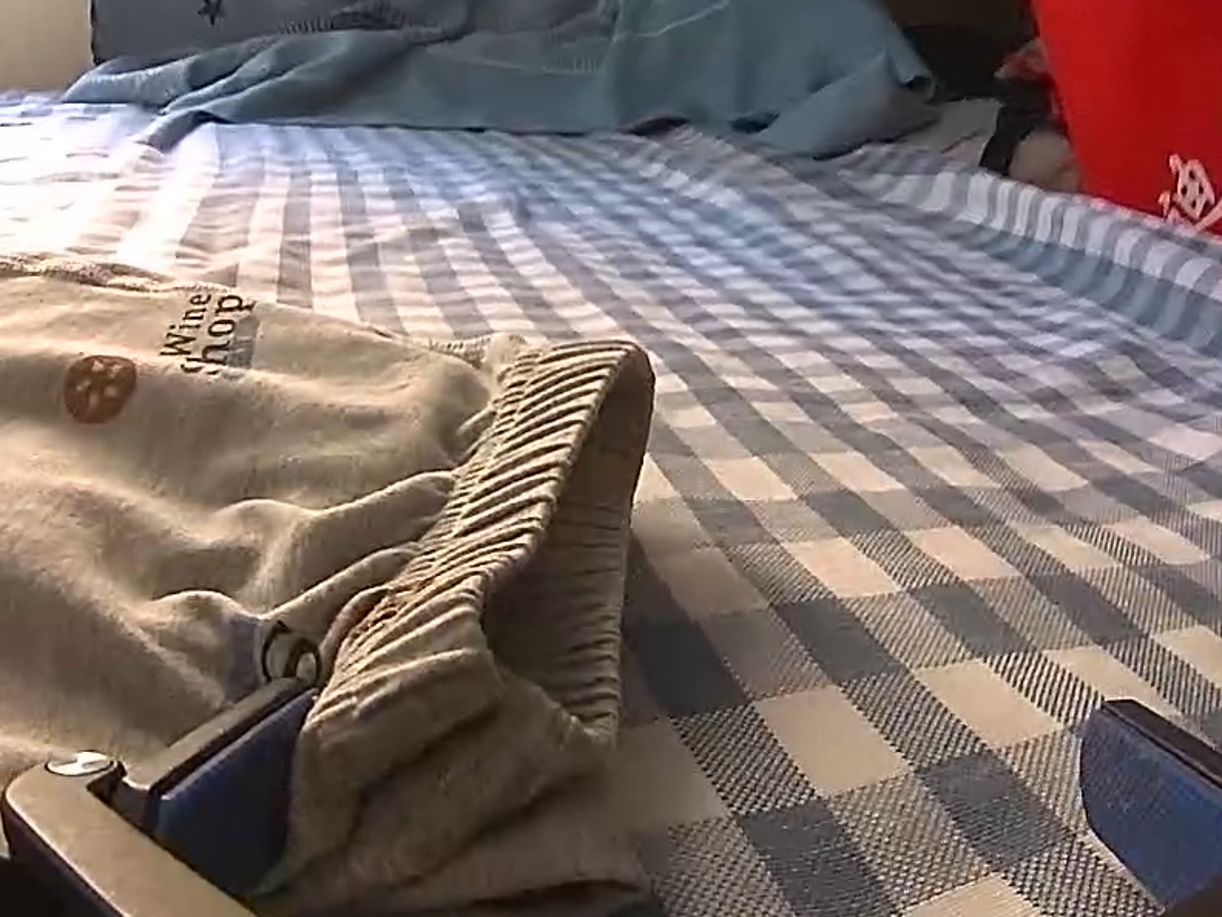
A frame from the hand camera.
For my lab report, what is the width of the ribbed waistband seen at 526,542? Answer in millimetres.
34mm.

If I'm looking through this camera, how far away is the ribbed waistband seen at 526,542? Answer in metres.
0.151m.

